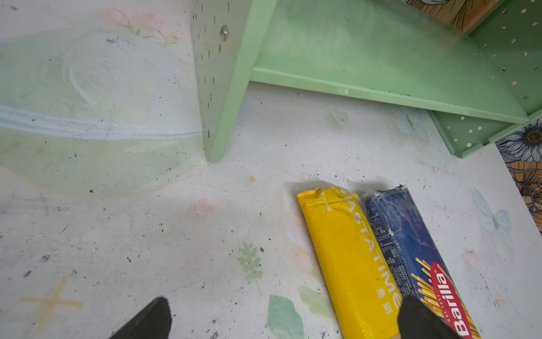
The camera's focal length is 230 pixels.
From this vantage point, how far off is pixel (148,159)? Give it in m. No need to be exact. approximately 0.24 meters
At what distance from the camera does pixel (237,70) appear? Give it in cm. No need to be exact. approximately 15 centimeters
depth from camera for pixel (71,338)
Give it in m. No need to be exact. approximately 0.16 meters
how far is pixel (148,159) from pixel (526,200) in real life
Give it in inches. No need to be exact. approximately 33 inches
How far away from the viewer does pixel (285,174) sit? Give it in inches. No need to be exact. approximately 11 inches
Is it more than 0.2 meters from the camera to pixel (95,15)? yes
